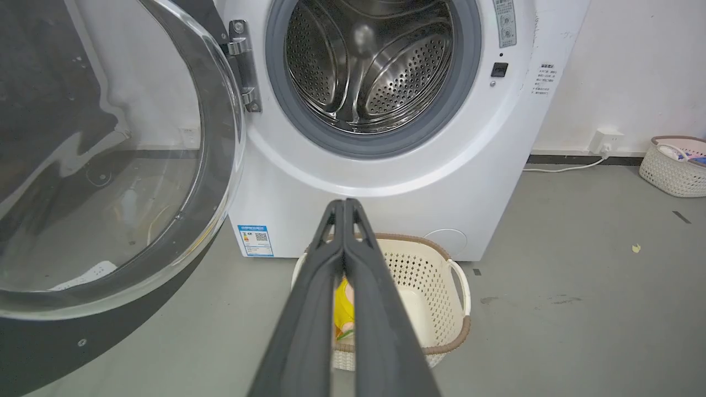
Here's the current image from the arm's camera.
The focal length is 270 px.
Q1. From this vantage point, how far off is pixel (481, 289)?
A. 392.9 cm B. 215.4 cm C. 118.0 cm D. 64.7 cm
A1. D. 64.7 cm

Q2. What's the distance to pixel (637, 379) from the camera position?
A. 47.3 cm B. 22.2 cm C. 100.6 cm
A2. A. 47.3 cm

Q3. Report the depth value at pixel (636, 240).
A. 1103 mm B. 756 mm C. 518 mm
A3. B. 756 mm

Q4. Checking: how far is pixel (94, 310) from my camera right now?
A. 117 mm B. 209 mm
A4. B. 209 mm

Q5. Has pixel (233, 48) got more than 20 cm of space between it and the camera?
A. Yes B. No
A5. A. Yes

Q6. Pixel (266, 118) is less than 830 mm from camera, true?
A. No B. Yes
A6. B. Yes

